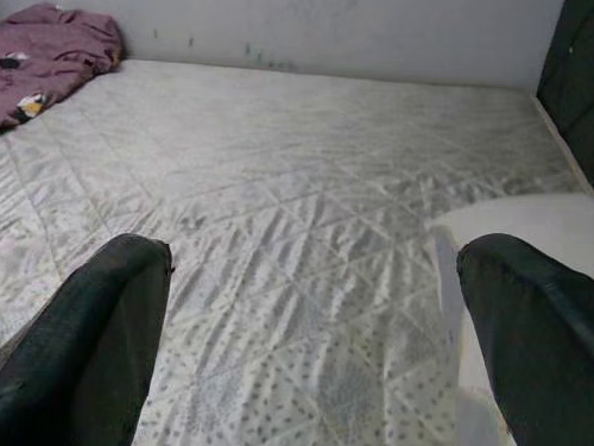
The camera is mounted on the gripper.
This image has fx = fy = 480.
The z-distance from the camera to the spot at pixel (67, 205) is 84 cm.
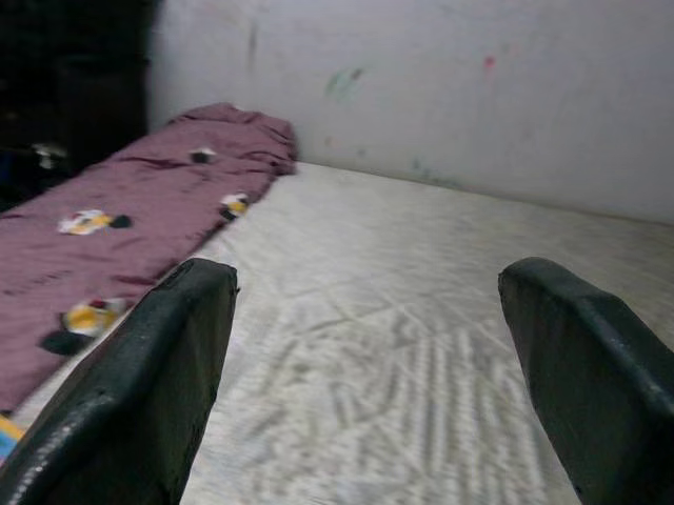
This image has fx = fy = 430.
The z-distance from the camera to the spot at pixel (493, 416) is 58 cm.
